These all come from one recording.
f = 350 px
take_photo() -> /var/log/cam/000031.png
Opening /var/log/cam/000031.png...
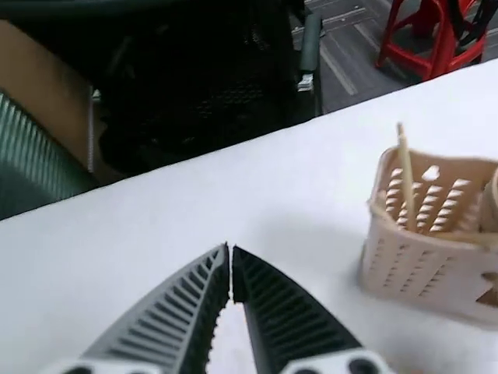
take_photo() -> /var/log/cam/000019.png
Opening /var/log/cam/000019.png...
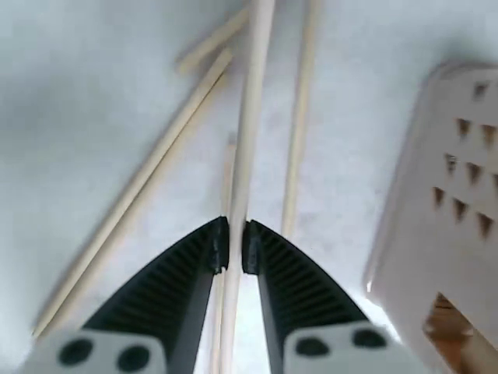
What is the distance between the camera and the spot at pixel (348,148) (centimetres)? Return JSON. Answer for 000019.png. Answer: {"result_cm": 18}
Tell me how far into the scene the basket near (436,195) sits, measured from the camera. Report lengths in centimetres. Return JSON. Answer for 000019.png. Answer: {"result_cm": 16}
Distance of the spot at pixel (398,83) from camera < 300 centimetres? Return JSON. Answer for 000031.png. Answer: {"result": true}
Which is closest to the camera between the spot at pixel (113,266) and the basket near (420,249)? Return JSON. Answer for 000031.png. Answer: {"result": "basket near (420,249)"}
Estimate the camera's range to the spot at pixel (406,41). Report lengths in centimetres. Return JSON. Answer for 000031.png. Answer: {"result_cm": 147}
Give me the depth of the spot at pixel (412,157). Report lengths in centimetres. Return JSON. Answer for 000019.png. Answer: {"result_cm": 18}
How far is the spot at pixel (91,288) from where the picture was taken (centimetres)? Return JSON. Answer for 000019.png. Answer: {"result_cm": 20}
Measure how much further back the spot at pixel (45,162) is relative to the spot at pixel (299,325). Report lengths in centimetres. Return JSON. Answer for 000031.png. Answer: {"result_cm": 93}
